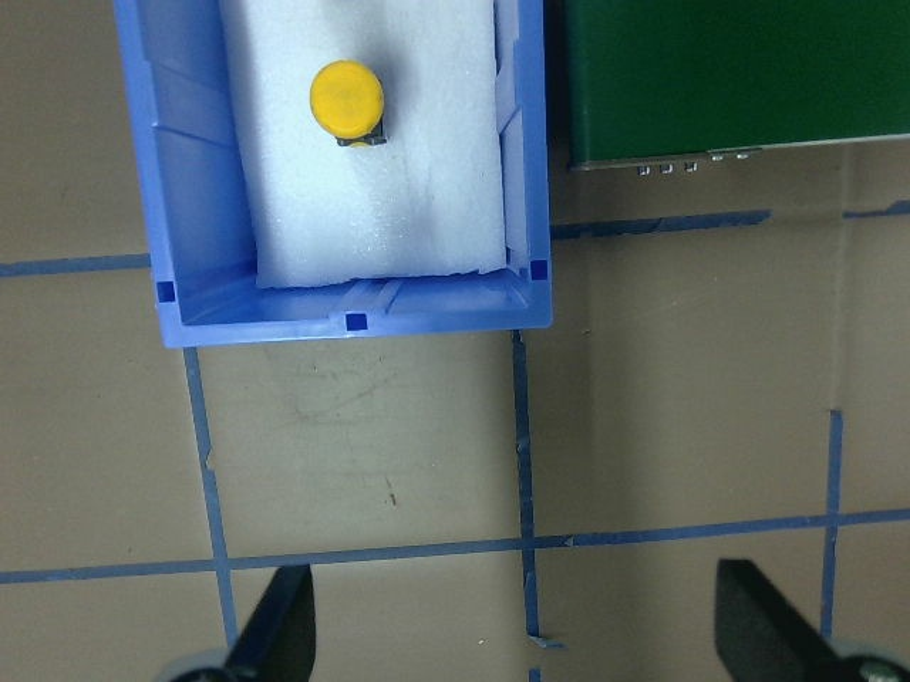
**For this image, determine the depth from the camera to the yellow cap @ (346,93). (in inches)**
13.5 in.

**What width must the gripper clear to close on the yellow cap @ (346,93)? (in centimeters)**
3.8 cm.

